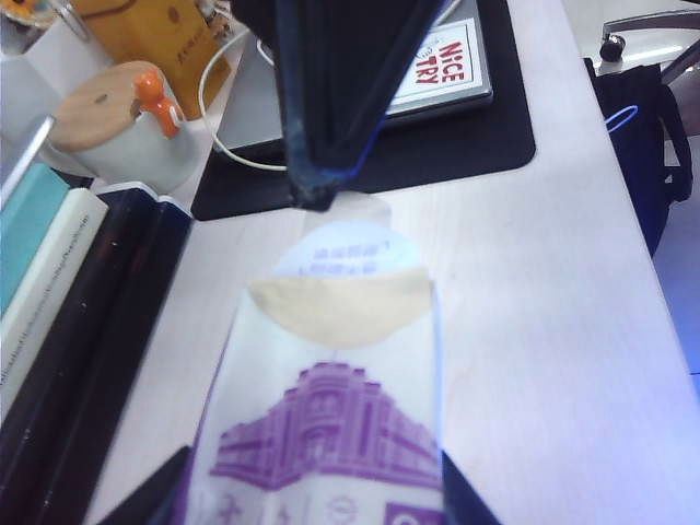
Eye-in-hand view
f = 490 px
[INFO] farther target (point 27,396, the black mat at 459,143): black mat at 459,143
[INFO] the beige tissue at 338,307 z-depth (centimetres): 11.3
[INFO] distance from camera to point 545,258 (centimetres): 28.6
